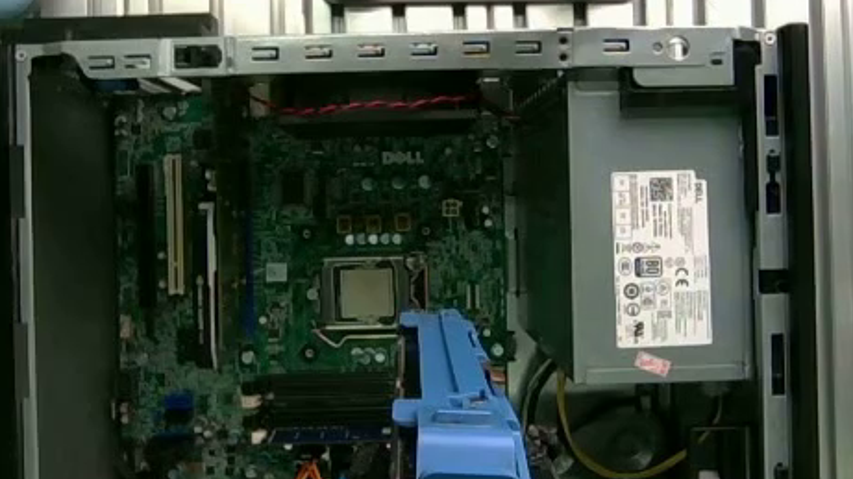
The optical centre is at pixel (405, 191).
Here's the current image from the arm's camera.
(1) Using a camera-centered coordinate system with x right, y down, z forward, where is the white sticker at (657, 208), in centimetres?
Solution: 11.1, 0.7, 32.3
